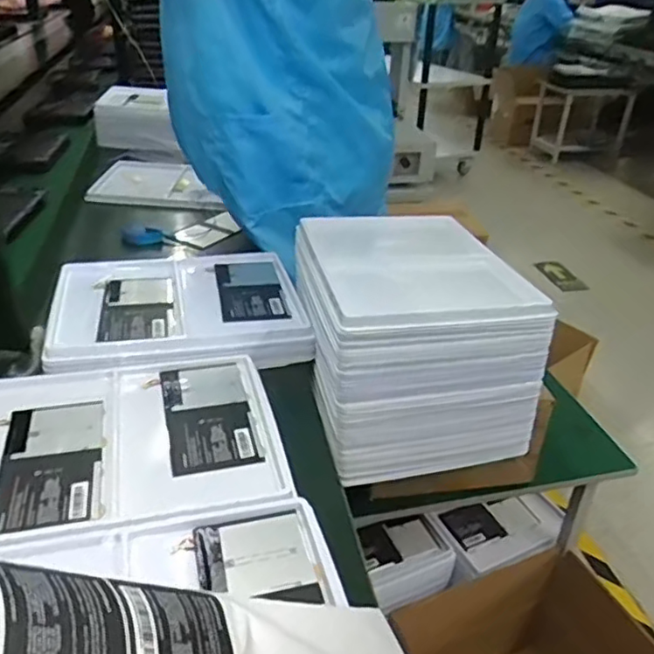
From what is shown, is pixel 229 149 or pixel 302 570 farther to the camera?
pixel 229 149

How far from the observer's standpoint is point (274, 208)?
100.9 cm

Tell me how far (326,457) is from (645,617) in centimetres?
106.5

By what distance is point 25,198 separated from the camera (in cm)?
115.4

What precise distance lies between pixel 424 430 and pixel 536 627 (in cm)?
64.5

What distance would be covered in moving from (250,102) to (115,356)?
45.2cm

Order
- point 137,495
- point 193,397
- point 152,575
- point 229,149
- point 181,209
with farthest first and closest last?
point 181,209, point 229,149, point 193,397, point 137,495, point 152,575

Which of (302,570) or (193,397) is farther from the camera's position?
(193,397)

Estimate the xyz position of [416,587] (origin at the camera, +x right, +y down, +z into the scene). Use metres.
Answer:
(0.150, 0.437, 1.019)

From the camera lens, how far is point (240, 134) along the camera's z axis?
0.944 metres

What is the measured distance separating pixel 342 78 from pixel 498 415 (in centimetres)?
58.1

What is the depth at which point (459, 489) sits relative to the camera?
0.908 m

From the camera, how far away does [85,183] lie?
124.0 centimetres

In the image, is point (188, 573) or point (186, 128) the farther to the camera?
point (186, 128)

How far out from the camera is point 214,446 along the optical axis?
0.617m

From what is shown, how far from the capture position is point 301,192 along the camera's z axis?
1.015 m

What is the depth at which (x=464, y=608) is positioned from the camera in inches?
44.28

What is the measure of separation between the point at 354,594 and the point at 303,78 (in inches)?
29.80

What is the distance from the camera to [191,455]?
0.602 m

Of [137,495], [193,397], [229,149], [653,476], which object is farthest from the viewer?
[653,476]

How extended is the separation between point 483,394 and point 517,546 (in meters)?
0.531

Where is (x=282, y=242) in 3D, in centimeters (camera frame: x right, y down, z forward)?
(-7.4, -14.2, 102.0)

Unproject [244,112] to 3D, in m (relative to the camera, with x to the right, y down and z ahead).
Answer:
(-0.126, -0.328, 0.929)
